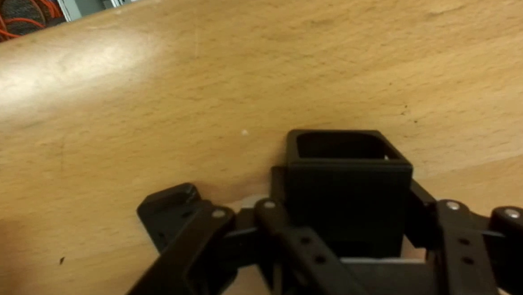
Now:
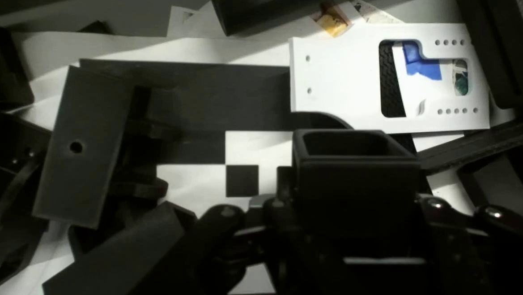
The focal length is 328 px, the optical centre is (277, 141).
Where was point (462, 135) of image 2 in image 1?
out of view
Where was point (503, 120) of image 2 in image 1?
out of view
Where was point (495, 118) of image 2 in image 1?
out of view
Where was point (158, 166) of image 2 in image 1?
out of view
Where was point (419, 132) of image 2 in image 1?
out of view
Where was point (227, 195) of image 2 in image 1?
out of view
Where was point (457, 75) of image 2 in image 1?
out of view
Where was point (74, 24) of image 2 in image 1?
out of view
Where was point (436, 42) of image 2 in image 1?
out of view
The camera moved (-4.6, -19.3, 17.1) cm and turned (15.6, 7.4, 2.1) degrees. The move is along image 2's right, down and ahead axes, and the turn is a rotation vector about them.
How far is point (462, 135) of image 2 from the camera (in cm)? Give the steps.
In image 1: out of view, so can't triangulate
Estimated depth ≈ 22.2 cm
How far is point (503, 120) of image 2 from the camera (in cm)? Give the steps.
In image 1: out of view, so can't triangulate
Estimated depth ≈ 22.5 cm
